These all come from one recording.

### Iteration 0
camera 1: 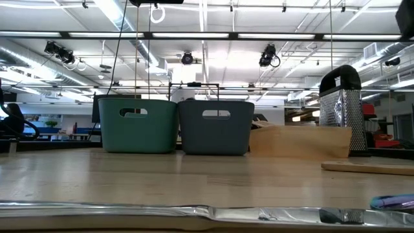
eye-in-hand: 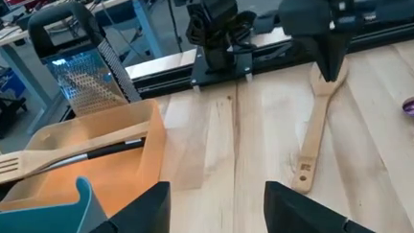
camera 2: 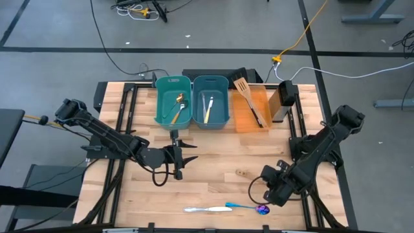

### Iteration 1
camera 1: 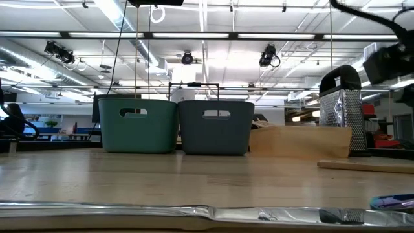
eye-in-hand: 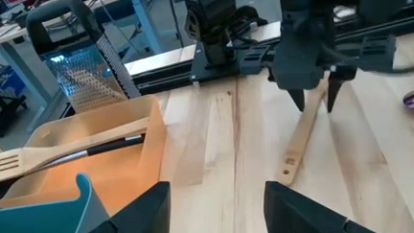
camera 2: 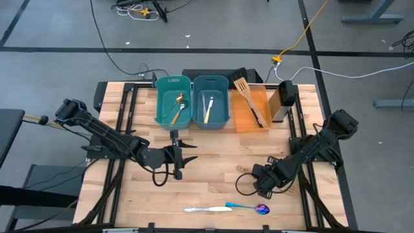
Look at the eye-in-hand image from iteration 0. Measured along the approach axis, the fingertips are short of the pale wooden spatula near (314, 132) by 329mm.
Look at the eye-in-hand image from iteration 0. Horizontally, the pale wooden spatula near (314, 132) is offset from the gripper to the right.
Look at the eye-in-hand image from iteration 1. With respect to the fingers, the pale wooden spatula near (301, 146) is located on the right.
